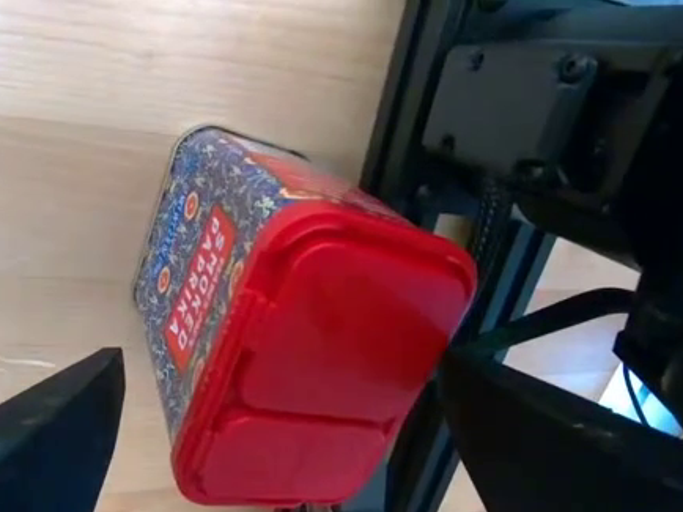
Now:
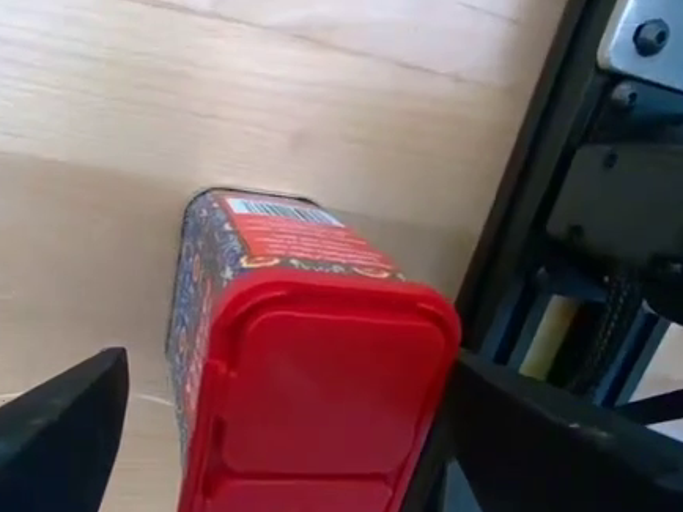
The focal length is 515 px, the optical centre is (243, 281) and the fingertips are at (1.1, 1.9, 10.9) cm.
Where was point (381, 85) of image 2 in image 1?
out of view
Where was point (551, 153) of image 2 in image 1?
[425, 60]
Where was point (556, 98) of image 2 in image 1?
[428, 1]
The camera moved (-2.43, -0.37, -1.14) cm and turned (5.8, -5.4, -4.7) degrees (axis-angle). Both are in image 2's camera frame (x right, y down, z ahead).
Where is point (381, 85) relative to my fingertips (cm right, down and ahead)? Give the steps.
Match in image 1: out of view, so can't triangulate
Estimated depth ≈ 15.5 cm
Right of the camera = (x - centre x) × depth / focal length = (381 - 243) × 15.5 / 515 = 4.2 cm
Down from the camera = (y - centre y) × depth / focal length = (85 - 281) × 15.5 / 515 = -5.9 cm
From the fingertips = (right, down, depth) - fingertips = (4.2, -5.9, 15.5) - (1.1, 1.9, 10.9) = (3.1, -7.8, 4.6) cm
Is that point where the fingertips would close? no
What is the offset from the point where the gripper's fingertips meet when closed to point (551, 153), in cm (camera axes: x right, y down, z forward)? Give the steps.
Match in image 1: (425, 60)
Lens distortion: small
With the camera's turn undone = (425, 60) rotated by (-5.8, 5.4, 4.7) degrees = (490, 129)
Parallax in x = 490 - 551 = -61 px
Pixels from centre = 490 - 243 = 247 px
Depth = (focal length × move right - pixels from centre × move ahead) / parallax = (515 × (-2.43) - 247 × (-1.14)) / (-61) = (-1251.45 - (-281.58)) / (-61) = -969.87 / (-61) = 15.9 cm
Right of the camera = (x - centre x) × depth / focal length = (551 - 243) × 15.9 / 515 = 9.5 cm
Down from the camera = (y - centre y) × depth / focal length = (153 - 281) × 15.9 / 515 = -4.0 cm
From the fingertips = (right, down, depth) - fingertips = (9.5, -4.0, 15.9) - (1.1, 1.9, 10.9) = (8.4, -5.9, 5.0) cm
Is that point where the fingertips would close? no
